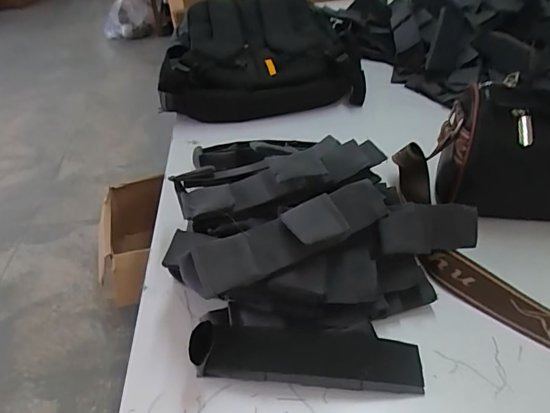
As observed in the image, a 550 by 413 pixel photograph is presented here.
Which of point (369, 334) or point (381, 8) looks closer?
point (369, 334)

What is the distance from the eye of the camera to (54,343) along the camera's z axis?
1.419 metres

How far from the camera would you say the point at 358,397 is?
372mm

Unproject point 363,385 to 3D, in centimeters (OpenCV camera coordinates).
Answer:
(7.3, 14.9, 37.3)

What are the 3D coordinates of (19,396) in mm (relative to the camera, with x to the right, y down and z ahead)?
(-760, 564, 1282)

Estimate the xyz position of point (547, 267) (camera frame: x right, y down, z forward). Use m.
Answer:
(0.283, 0.063, 0.480)

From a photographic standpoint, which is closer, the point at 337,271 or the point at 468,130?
the point at 337,271

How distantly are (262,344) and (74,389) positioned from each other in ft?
3.666

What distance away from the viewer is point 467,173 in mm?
496

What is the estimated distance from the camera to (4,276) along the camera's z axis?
1.817 meters

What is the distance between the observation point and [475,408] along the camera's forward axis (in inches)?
14.36

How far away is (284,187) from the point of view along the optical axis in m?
0.440

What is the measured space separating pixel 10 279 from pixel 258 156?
5.588ft

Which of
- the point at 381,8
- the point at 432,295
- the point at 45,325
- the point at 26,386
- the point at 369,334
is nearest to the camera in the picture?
the point at 369,334

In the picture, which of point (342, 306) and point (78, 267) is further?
point (78, 267)

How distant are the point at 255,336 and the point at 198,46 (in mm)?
661

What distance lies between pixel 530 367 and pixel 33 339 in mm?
1485

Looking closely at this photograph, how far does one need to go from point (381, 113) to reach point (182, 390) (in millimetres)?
575

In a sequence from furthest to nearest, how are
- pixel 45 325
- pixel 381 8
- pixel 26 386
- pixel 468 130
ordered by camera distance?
1. pixel 45 325
2. pixel 26 386
3. pixel 381 8
4. pixel 468 130

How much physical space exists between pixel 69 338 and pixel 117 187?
62.3 centimetres

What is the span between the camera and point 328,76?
0.748m

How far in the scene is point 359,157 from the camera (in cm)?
47.9

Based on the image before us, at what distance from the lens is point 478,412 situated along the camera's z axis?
362 mm
